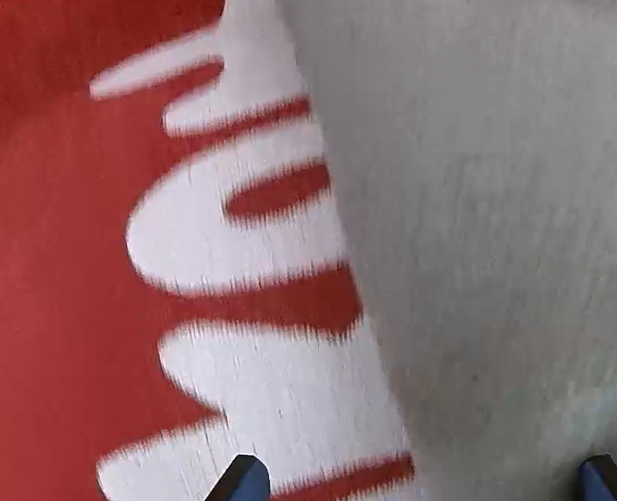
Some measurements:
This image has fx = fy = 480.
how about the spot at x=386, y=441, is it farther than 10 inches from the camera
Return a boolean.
false

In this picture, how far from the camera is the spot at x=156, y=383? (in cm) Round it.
16 centimeters

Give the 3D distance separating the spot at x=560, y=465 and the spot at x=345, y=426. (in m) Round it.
0.07 meters

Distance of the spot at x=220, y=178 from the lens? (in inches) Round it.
7 inches

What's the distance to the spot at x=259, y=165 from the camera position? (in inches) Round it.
7 inches

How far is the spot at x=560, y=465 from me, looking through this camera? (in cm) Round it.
10 centimeters

